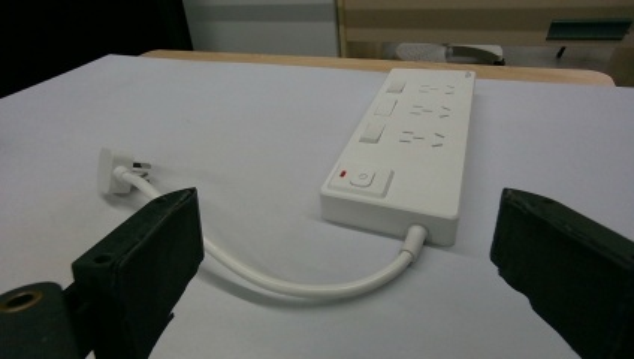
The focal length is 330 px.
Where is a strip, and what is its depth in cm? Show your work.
Pixel: (407, 141)
Edge pixels: (347, 143), (464, 160)
Size in the image = √((464 − 347)² + (160 − 143)²) = 118 px
True size ≈ 8.4 cm
Distance from the camera = focal length × true size ÷ size in the image = 330 × 8.4 ÷ 118 = 23.5 cm
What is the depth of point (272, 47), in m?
1.643
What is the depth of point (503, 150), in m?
0.263
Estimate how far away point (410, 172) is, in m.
0.215
